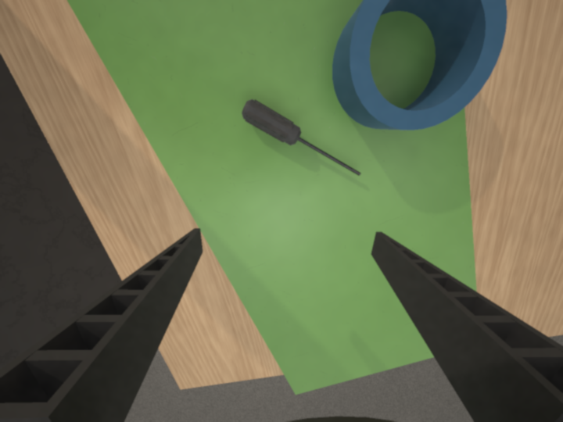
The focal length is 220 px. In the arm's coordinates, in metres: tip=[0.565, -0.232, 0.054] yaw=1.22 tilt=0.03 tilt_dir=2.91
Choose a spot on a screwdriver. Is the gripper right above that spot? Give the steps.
Screwdriver: pixel (280, 127)
Where the gripper would land: (283, 193)
Offset right in the picture ≈ -0.006 m
Offset up in the picture ≈ 0.065 m
Picture right, in the arm's axes = (cos(yaw), sin(yaw)) = (cos(1.22), sin(1.22)) = (0.344, 0.939)
Picture up, in the arm's axes = (-sin(yaw), cos(yaw)) = (-0.939, 0.344)
Move = offset right × picture right + offset up × picture up = -0.006 × (0.344, 0.939) + 0.065 × (-0.939, 0.344) = (-0.063, 0.017) m
New position = tip + move = (0.565, -0.232) + (-0.063, 0.017) = (0.502, -0.215) m
Length of the move = √((-0.063)² + 0.017²) = 0.065 m
Lined up (within 0.02 m)? 0.065 ≥ 0.02, so no
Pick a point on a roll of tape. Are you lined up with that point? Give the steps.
Roll of tape: pixel (454, 69)
Where the gripper would land: (283, 193)
Offset right in the picture ≈ 0.126 m
Offset up in the picture ≈ 0.112 m
Picture right, in the arm's axes = (cos(yaw), sin(yaw)) = (cos(1.22), sin(1.22)) = (0.344, 0.939)
Picture up, in the arm's axes = (-sin(yaw), cos(yaw)) = (-0.939, 0.344)
Move = offset right × picture right + offset up × picture up = 0.126 × (0.344, 0.939) + 0.112 × (-0.939, 0.344) = (-0.062, 0.157) m
New position = tip + move = (0.565, -0.232) + (-0.062, 0.157) = (0.503, -0.075) m
Length of the move = √((-0.062)² + 0.157²) = 0.169 m
Lined up (within 0.02 m)? 0.169 ≥ 0.02, so no
